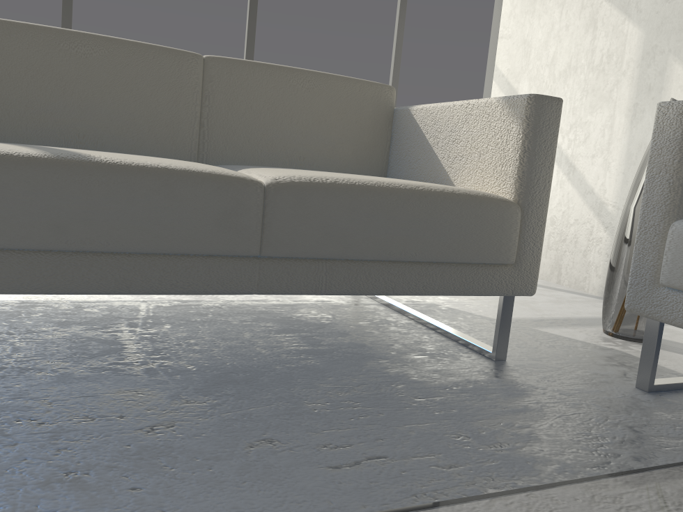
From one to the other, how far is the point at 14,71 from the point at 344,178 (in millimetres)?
834

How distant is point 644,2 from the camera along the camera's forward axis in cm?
226

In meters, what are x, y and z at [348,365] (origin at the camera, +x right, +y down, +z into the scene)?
(0.01, 0.22, 1.26)

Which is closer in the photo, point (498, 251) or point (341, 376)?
point (341, 376)

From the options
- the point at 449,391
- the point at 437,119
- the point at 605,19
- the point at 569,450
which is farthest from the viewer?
the point at 605,19

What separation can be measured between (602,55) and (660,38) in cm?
26

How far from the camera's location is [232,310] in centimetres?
162

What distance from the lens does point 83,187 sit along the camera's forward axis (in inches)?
37.5

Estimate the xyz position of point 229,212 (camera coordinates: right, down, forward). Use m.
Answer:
(-0.19, -0.07, 1.05)

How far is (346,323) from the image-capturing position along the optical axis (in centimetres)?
160

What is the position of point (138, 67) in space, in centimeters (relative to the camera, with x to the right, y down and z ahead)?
(-50, -46, 151)

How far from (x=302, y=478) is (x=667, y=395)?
861 mm

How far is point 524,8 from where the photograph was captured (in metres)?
2.85

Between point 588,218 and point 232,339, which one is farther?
point 588,218

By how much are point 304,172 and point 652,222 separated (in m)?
0.71

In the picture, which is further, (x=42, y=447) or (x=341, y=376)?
(x=341, y=376)

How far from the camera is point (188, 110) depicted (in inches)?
62.4

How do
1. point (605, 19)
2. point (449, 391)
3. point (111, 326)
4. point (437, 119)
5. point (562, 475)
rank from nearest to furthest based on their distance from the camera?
1. point (562, 475)
2. point (449, 391)
3. point (111, 326)
4. point (437, 119)
5. point (605, 19)

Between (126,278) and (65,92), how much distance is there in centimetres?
68

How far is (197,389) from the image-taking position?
1053 mm

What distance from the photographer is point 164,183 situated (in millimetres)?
1003

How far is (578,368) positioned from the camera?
139 centimetres

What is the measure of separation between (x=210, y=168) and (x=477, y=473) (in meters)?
0.65
